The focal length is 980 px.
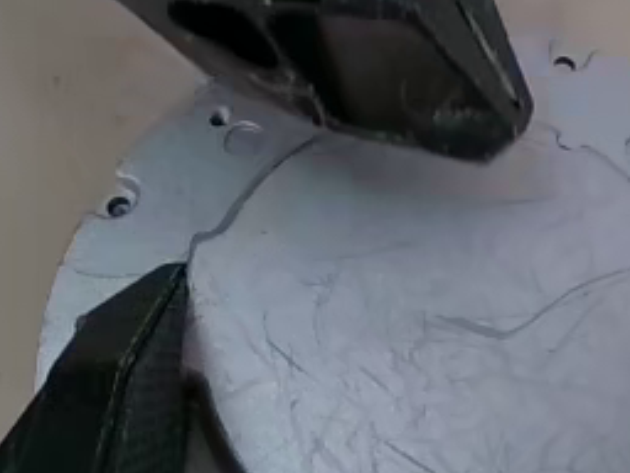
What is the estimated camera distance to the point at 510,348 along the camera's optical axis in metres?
0.097

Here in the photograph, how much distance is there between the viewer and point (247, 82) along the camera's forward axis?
9.3 cm

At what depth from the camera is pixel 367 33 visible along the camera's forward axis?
81 millimetres

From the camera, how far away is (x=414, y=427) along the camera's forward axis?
0.094 m

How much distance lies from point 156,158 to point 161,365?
1.25 inches

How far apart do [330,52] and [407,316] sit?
0.096ft

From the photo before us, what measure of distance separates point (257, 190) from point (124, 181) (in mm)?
18

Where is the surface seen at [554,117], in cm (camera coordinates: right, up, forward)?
(2.8, 1.4, 11.2)

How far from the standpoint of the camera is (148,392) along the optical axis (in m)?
0.088

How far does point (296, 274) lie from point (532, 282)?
0.080ft

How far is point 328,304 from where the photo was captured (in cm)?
10.0

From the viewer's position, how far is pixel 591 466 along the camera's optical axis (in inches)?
3.62

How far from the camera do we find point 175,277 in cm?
10.1

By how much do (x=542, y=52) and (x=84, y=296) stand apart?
62 mm

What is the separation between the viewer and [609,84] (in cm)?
11.6

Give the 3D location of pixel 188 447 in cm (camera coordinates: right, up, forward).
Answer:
(-1.3, -2.1, 10.0)

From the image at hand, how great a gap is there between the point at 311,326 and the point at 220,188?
0.021m

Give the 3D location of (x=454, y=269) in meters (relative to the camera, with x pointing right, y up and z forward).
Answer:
(0.014, -0.003, 0.101)
